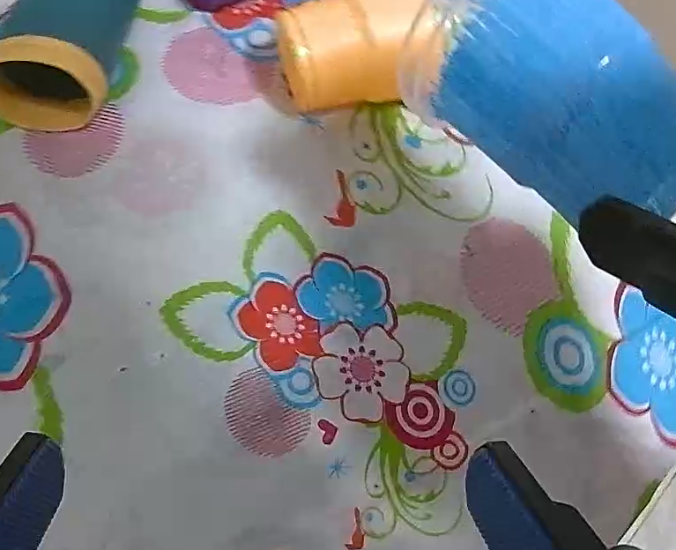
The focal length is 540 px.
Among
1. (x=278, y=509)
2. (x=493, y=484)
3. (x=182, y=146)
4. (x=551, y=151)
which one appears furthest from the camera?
(x=182, y=146)

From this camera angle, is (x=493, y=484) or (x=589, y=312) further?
(x=589, y=312)

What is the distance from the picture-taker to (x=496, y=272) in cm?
26.1

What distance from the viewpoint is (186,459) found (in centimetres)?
20.3

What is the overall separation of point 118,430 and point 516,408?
176 millimetres

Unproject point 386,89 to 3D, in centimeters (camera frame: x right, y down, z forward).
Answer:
(2.5, -9.0, 25.4)

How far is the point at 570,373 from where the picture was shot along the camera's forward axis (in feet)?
0.82

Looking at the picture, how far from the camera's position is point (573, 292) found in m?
0.27

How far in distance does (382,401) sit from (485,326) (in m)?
0.06

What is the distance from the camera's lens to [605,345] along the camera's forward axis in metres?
0.26

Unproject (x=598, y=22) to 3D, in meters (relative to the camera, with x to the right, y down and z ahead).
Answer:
(0.067, -0.062, 0.113)

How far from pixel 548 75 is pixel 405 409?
0.15 meters

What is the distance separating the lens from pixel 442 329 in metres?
0.24

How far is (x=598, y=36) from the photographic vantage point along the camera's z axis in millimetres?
113

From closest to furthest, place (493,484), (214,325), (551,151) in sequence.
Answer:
(493,484) → (551,151) → (214,325)

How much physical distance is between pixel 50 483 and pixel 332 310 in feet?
0.51

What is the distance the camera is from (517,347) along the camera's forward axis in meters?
0.25

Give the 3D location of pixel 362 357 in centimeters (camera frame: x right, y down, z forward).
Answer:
(1.1, 3.5, 23.3)

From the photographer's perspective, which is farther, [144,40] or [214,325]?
[144,40]

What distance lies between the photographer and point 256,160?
260 mm

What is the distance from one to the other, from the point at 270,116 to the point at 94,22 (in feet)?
0.34

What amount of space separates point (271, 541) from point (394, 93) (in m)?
0.21

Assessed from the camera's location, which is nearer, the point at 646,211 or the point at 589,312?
the point at 646,211
